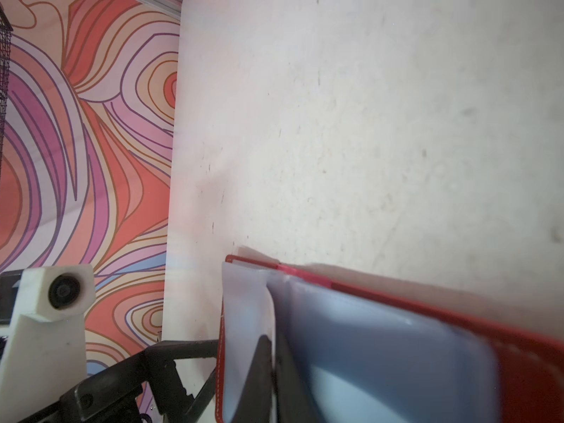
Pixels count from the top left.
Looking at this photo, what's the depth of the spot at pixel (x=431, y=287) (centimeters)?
6.5 cm
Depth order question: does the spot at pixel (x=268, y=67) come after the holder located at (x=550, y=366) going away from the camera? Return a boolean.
True
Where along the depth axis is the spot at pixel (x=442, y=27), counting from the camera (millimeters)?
67 mm
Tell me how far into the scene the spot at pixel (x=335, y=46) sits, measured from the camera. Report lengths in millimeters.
100 mm
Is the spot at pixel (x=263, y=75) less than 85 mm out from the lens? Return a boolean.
False
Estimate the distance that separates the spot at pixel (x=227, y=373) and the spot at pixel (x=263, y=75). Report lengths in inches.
7.2 in
